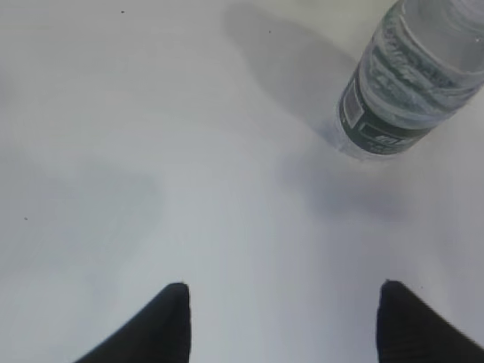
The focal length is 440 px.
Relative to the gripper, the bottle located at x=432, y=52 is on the right.
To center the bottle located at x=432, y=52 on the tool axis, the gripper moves 6 centimeters to the right and 6 centimeters up.
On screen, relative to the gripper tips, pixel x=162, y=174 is higher.
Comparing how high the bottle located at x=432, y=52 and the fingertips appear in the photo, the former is higher.
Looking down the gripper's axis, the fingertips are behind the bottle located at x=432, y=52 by 9 centimeters.
